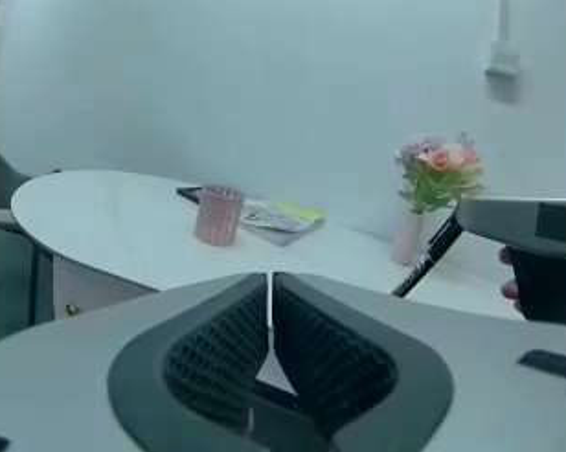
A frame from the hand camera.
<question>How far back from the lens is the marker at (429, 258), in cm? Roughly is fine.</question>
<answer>20 centimeters.</answer>
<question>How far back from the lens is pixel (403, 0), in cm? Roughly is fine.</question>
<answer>65 centimeters.</answer>
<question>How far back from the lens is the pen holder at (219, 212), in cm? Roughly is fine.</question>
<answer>52 centimeters.</answer>
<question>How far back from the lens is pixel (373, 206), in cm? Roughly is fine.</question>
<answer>84 centimeters.</answer>
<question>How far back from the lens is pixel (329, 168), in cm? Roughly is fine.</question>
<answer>84 centimeters.</answer>
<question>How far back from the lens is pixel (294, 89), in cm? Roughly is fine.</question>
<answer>81 centimeters.</answer>
